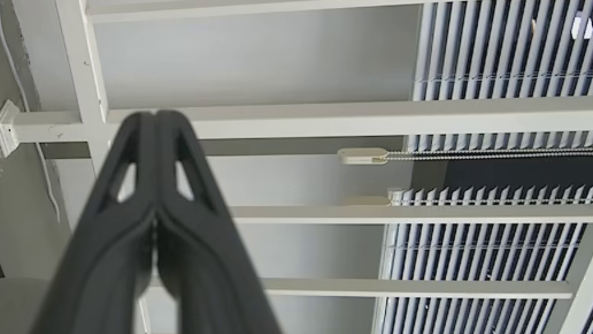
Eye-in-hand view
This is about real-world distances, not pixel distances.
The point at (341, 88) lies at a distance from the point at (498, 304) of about five hundred twenty-one millimetres.
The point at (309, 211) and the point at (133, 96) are four hundred fifteen millimetres apart.
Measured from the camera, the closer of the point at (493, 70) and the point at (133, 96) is the point at (493, 70).
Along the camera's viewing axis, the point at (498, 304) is one thousand two hundred seventy-four millimetres out.
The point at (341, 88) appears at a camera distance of one thousand one hundred sixty-four millimetres.
